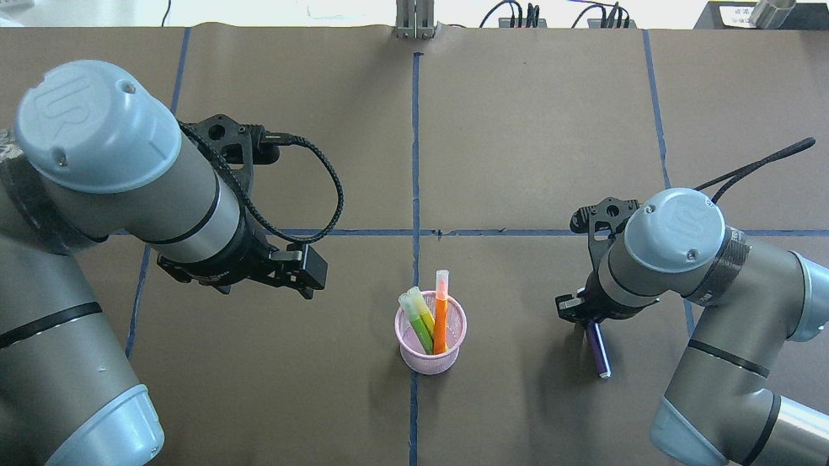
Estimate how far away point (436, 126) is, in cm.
96.8
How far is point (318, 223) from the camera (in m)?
0.900
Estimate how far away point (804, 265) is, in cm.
53.2
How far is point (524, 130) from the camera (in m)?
0.969
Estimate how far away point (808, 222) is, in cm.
90.8
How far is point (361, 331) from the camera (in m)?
0.843
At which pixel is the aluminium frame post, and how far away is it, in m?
(414, 18), 0.992 m
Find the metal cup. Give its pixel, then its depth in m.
(767, 14), 1.075 m
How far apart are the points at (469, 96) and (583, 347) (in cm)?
46.1
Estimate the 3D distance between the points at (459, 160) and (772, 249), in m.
0.515
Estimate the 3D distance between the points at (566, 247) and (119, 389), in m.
0.673
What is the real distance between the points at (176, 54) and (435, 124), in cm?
46.8
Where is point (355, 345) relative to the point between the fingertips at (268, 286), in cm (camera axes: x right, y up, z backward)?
6.8, -7.8, -19.9
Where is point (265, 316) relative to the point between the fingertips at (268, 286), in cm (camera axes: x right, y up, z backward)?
-6.3, -3.7, -21.7
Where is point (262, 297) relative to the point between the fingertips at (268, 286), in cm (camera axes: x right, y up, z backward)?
-7.0, -0.9, -22.5
